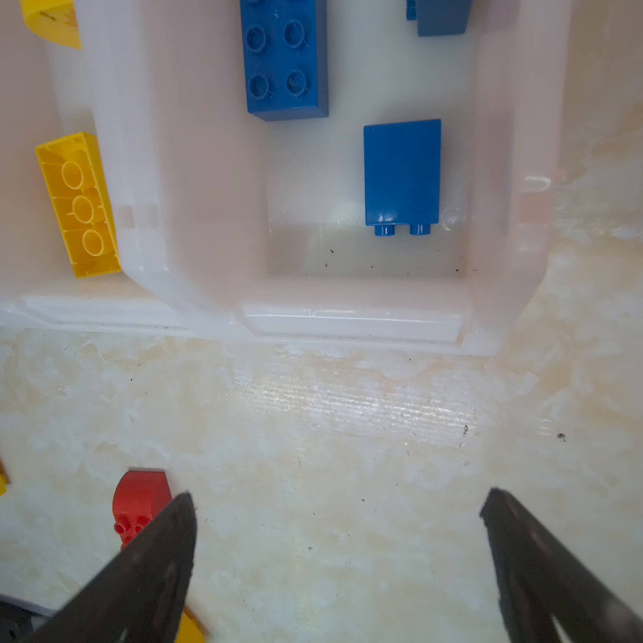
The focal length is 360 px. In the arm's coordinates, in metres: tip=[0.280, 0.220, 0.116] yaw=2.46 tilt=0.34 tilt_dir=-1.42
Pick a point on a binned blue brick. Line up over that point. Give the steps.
Binned blue brick: pixel (448, 25)
Going straight down, the gripper lands at: (385, 361)
Error right in the picture ≈ 0.023 m
Error up in the picture ≈ 0.140 m
Picture right, in the arm's axes = (cos(yaw), sin(yaw)) = (cos(2.46), sin(2.46)) = (-0.777, 0.630)
Picture up, in the arm's axes = (-sin(yaw), cos(yaw)) = (-0.630, -0.777)
Move = error right · picture right + error up · picture up = 0.023 · (-0.777, 0.630) + 0.140 · (-0.630, -0.777) = (-0.106, -0.094) m
Target = tip + move = (0.280, 0.220) + (-0.106, -0.094) = (0.174, 0.126) m
Distance to move = √((-0.106)² + (-0.094)²) = 0.142 m
Lined up before moving (within 0.02 m)? 0.142 ≥ 0.02, so no
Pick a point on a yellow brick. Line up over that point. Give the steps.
Yellow brick: pixel (69, 157)
Going straight down, the gripper lands at: (385, 361)
Error right in the picture ≈ -0.157 m
Error up in the picture ≈ 0.098 m
Picture right, in the arm's axes = (cos(yaw), sin(yaw)) = (cos(2.46), sin(2.46)) = (-0.777, 0.630)
Picture up, in the arm's axes = (-sin(yaw), cos(yaw)) = (-0.630, -0.777)
Move = error right · picture right + error up · picture up = -0.157 · (-0.777, 0.630) + 0.098 · (-0.630, -0.777) = (0.060, -0.175) m
Target = tip + move = (0.280, 0.220) + (0.060, -0.175) = (0.340, 0.045) m
Distance to move = √(0.060² + (-0.175)²) = 0.185 m
Lined up before moving (within 0.02 m)? 0.185 ≥ 0.02, so no
